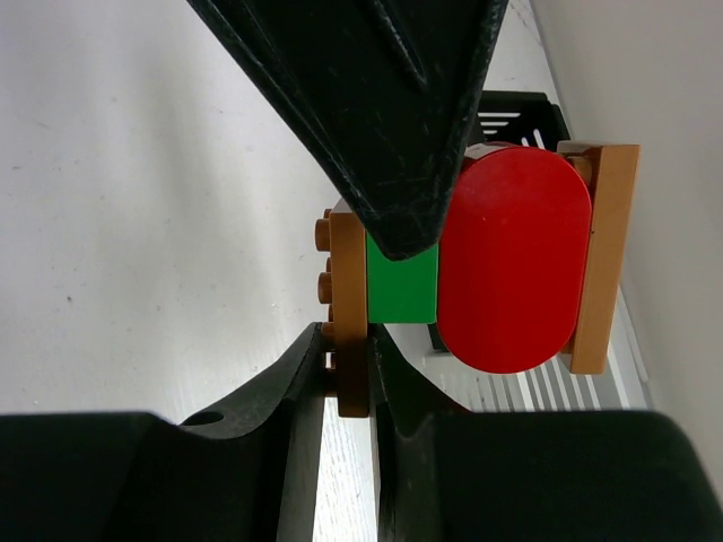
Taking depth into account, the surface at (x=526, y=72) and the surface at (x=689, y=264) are 259 mm apart.
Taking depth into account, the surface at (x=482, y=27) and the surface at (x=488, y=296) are 67 mm apart.
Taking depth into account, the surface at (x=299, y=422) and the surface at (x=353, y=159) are 50 mm apart.
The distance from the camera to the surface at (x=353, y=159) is 87 mm.
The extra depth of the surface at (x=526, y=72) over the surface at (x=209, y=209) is 174 mm.
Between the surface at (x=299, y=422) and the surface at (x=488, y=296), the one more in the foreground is the surface at (x=299, y=422).
